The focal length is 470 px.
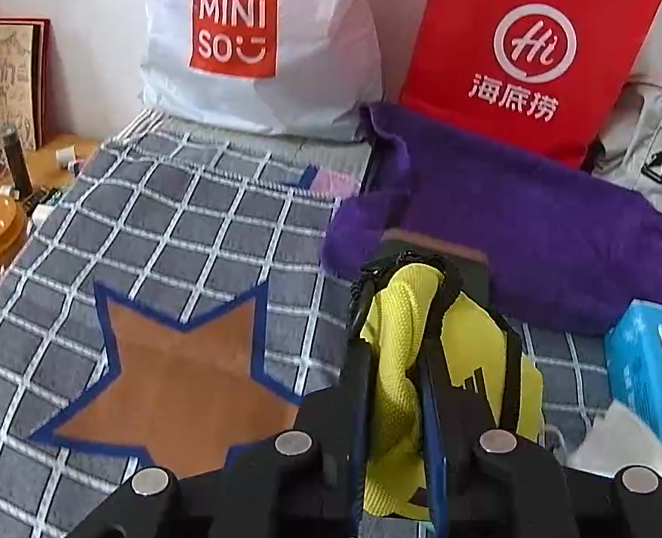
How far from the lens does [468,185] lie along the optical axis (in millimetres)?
456

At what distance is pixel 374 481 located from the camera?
0.110 meters

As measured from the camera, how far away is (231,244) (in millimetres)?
363

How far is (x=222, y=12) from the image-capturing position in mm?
341

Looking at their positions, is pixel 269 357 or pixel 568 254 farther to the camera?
pixel 568 254

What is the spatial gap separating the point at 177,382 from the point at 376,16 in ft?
1.491

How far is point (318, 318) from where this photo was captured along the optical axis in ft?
1.069

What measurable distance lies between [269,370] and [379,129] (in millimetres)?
253

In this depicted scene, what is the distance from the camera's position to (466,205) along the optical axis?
1.431 feet

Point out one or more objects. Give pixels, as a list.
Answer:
- yellow bag (460,376)

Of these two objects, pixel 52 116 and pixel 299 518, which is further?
pixel 52 116

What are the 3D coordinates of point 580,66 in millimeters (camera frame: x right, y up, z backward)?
(250, 206, -389)

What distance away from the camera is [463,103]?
0.457 m

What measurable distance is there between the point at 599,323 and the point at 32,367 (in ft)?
1.403

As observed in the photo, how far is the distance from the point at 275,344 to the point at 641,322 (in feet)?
0.903

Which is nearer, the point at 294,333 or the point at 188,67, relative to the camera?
the point at 294,333

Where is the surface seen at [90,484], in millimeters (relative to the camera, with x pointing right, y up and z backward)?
(-143, -125, -223)

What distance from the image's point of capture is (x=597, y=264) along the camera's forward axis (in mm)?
406
